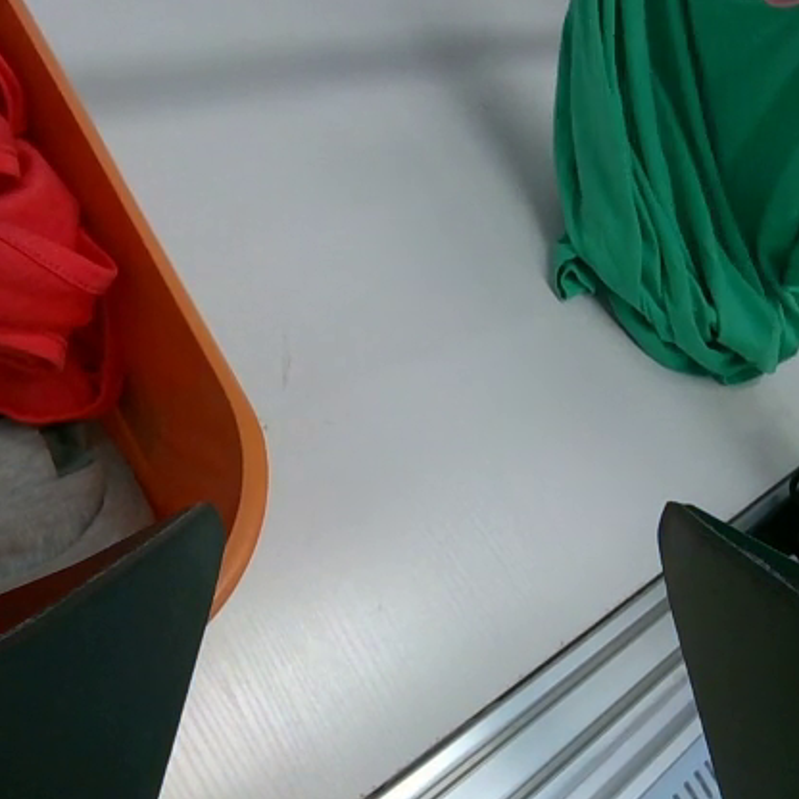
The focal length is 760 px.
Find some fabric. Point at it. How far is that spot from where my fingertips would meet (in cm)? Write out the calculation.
Where the fingertips would meet: at (437, 517), depth ~ 14.9 cm
Fabric: at (717, 112), depth ~ 55.8 cm
Forward = object depth - fingertip depth = 55.8 - 14.9 = 40.9 cm
Right of the fingertips ~ 20.4 cm
Down from the fingertips ~ -25.5 cm
Distance = sqrt(forward**2 + right**2 + down**2) = sqrt(40.9**2 + 20.4**2 + (-25.5)**2) = 52.3 cm
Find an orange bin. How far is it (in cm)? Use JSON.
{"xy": [187, 429], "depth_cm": 29.1}
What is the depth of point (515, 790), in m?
0.406
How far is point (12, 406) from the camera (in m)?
0.291
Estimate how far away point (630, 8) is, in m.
0.531
